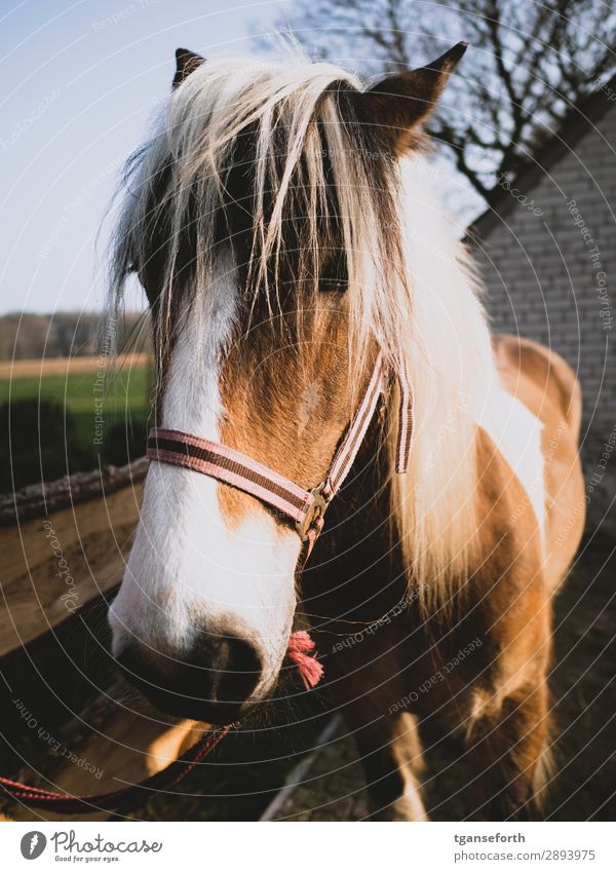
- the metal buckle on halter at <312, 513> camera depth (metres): 0.697
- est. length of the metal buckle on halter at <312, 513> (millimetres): 59
